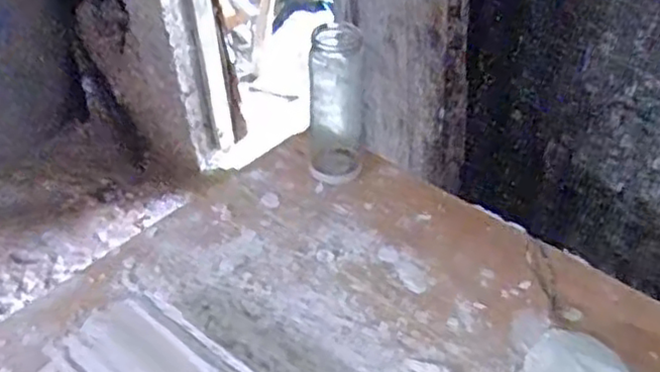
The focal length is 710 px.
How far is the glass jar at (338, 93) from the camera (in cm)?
79.3
